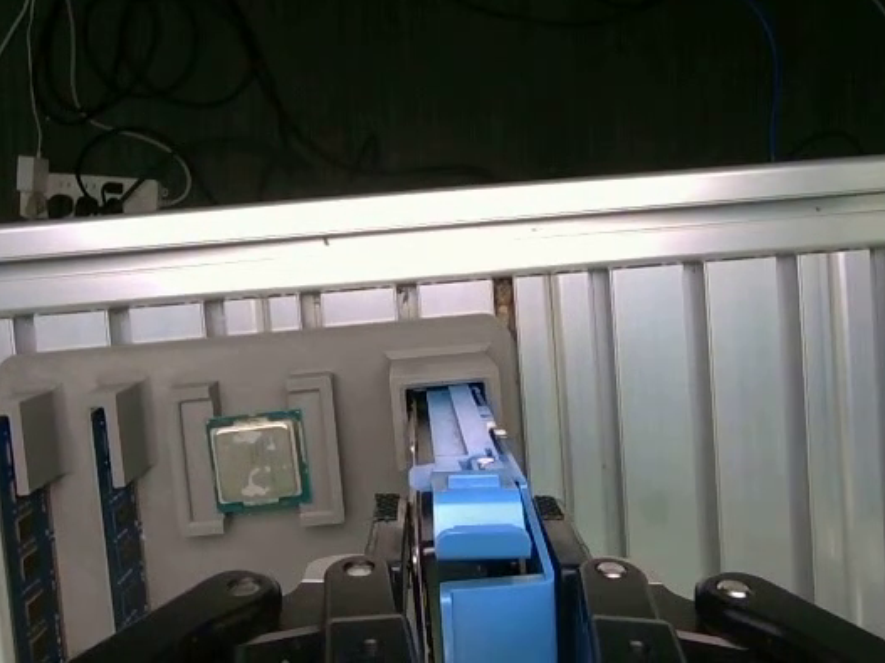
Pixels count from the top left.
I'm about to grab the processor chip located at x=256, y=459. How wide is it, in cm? 3.6 centimeters.
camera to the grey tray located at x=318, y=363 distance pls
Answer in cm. 26.7 centimeters.
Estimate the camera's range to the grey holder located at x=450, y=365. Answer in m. 0.252 meters.
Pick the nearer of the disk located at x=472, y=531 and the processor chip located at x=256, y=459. The disk.
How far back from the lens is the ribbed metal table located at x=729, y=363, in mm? 279 millimeters.
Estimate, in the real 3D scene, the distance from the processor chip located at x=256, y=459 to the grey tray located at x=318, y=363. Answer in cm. 4.3 centimeters.
